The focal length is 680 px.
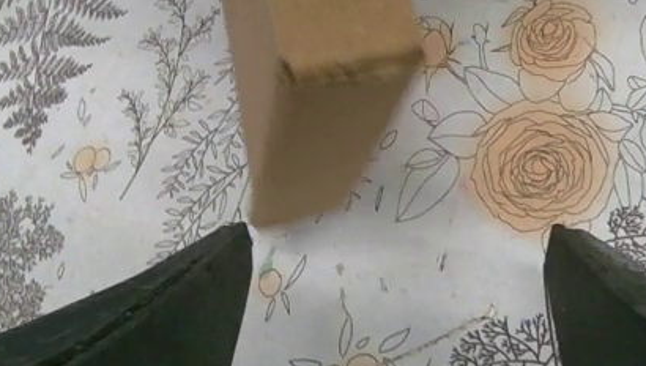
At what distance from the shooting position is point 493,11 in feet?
0.69

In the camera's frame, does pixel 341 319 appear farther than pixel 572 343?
Yes

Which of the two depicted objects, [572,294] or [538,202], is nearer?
[572,294]

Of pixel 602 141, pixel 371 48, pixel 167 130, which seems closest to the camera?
pixel 371 48

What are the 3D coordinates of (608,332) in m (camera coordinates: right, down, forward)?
(0.045, 0.023, 0.102)

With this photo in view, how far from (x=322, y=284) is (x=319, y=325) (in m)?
0.01

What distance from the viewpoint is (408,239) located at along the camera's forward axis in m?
0.20

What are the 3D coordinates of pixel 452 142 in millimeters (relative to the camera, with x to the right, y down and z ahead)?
(40, -12, 203)

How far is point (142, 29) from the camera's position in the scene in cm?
27.0

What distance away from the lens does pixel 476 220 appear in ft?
0.63

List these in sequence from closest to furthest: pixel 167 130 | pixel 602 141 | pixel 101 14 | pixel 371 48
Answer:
pixel 371 48 < pixel 602 141 < pixel 167 130 < pixel 101 14

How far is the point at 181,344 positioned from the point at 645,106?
0.14 metres

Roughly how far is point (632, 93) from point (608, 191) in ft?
0.10

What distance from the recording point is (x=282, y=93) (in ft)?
0.40

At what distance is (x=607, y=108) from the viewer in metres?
0.19

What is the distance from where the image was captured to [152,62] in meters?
0.26

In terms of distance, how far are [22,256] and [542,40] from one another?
0.20 meters

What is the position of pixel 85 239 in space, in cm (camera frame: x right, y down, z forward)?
(-8.2, 1.9, 24.8)

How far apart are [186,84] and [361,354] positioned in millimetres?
119

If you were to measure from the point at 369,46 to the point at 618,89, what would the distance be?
0.341 ft

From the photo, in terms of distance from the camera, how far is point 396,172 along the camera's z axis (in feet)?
0.68

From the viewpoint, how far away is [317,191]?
0.18m

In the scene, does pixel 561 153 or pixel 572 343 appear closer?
pixel 572 343
